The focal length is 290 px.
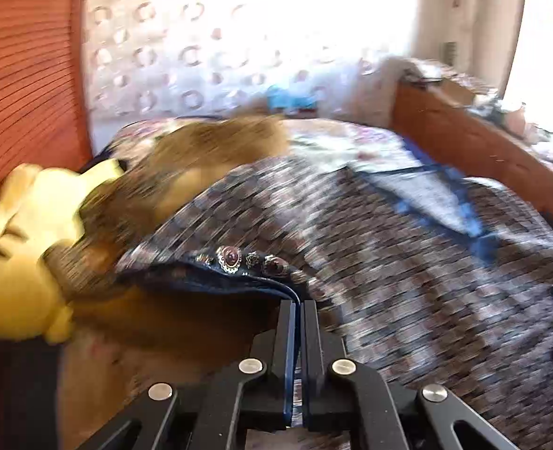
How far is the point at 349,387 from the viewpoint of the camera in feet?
0.212

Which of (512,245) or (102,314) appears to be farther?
(512,245)

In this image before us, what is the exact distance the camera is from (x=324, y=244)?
29.6cm

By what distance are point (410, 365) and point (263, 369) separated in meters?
0.182

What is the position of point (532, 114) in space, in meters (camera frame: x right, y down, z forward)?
(1.572, -0.727, 1.187)

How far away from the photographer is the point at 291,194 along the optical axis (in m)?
0.278

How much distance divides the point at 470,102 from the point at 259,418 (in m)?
2.029

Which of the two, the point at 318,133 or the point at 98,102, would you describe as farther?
the point at 98,102

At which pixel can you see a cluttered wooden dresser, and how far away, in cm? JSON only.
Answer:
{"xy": [493, 157], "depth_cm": 127.8}

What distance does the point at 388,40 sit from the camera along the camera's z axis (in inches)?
69.81

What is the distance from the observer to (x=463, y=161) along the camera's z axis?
1500 millimetres

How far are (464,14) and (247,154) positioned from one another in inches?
92.28

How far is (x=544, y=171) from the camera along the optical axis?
969 millimetres

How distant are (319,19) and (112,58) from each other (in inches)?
55.84

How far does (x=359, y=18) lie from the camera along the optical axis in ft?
5.371

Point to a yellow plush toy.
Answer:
(22, 261)

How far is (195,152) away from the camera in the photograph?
1.051 ft

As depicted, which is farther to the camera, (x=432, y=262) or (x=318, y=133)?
(x=318, y=133)

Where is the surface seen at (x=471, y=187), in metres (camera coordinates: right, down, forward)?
(0.348, -0.072, 0.438)
